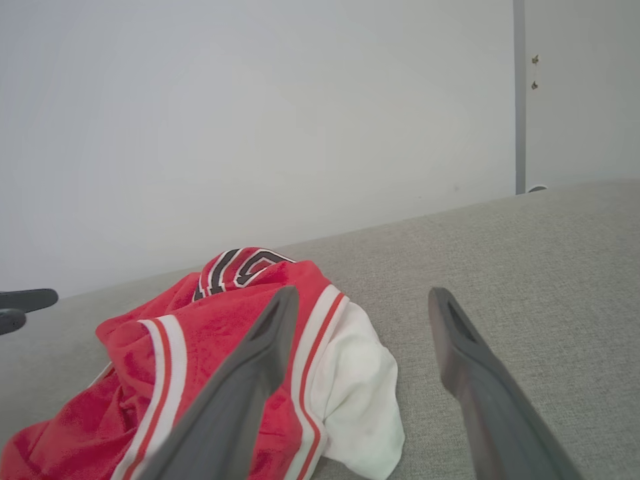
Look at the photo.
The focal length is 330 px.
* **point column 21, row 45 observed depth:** 475 millimeters
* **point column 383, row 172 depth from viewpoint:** 530 millimeters
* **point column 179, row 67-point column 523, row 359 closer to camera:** point column 523, row 359
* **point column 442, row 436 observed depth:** 171 millimeters
